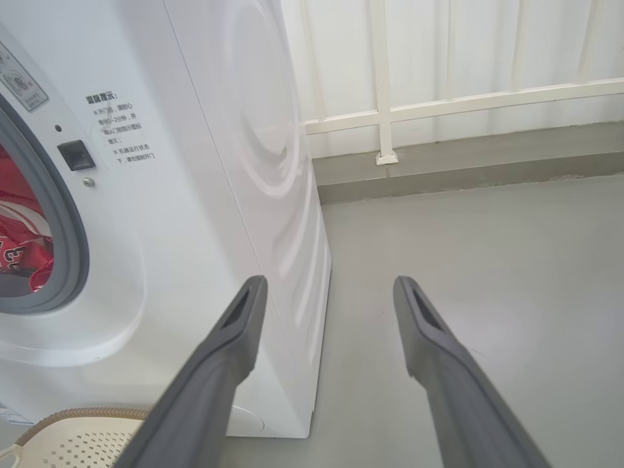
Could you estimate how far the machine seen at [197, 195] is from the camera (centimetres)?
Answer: 24.7 centimetres
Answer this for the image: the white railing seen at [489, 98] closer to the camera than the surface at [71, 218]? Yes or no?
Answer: no
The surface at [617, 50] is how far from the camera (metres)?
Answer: 0.937 metres
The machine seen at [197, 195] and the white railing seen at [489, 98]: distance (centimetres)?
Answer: 112.1 centimetres
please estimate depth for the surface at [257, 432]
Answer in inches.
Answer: 18.3 inches
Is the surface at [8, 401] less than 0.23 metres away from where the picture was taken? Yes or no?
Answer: no
